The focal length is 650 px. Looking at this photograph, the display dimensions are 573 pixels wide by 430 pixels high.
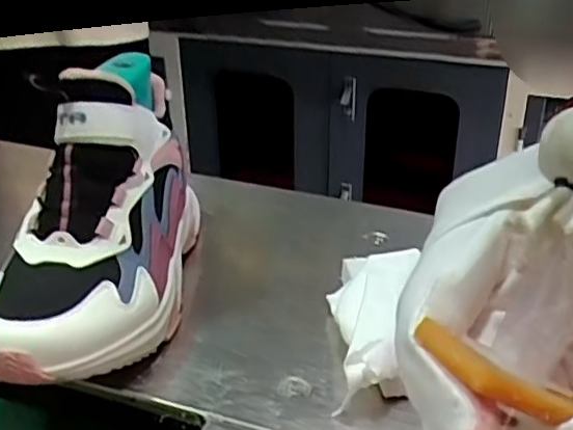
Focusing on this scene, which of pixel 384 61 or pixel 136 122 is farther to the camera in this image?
pixel 384 61

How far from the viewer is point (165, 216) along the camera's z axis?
18.40 inches

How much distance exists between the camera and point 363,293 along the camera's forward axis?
39.5cm

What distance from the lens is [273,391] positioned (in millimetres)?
390

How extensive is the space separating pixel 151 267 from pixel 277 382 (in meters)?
0.113

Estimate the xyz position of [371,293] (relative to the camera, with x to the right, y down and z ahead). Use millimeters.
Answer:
(52, 48, 395)

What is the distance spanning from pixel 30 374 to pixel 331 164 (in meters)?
1.423

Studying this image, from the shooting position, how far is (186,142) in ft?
6.282

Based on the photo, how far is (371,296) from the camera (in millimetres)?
392

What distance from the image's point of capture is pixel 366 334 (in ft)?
1.189

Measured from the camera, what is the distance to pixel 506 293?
178mm

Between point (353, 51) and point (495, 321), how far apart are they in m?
1.597

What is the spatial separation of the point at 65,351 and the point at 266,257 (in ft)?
1.232

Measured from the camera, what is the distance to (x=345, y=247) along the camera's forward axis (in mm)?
669

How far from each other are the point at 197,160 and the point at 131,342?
157.4 cm

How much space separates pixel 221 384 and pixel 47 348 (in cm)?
10.2

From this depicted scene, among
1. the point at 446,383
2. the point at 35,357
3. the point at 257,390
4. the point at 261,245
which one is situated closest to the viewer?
the point at 446,383

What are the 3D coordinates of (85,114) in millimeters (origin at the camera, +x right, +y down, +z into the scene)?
(-128, -64, 421)

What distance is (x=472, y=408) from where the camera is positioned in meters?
0.134

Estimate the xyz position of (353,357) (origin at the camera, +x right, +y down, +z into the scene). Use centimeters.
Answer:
(3.7, 7.9, 35.6)

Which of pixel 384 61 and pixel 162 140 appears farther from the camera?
pixel 384 61

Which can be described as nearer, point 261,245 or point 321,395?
point 321,395

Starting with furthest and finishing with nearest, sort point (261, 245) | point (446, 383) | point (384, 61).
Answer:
point (384, 61) → point (261, 245) → point (446, 383)
